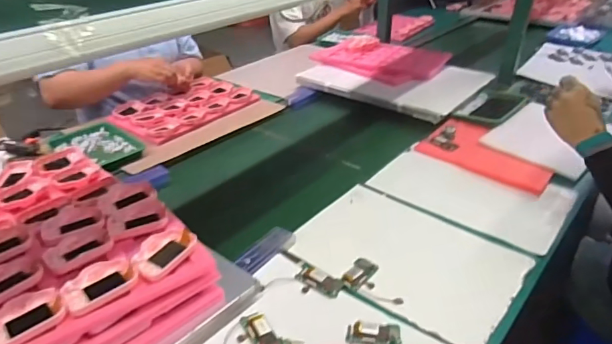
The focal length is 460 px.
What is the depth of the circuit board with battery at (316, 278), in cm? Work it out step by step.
Endpoints: (299, 271), (339, 292)
Physical span ≈ 7.1 cm
Span in the image = √((339 − 299)² + (292 − 271)²) = 45 px
Distance = focal length × physical span ÷ span in the image = 460 × 7.1 ÷ 45 = 72.6 cm
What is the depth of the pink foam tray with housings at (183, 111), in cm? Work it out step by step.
Endpoints: (123, 130), (251, 89)
Physical span ≈ 37.3 cm
Span in the image = √((251 − 123)² + (130 − 89)²) = 134 px
Distance = focal length × physical span ÷ span in the image = 460 × 37.3 ÷ 134 = 128.0 cm
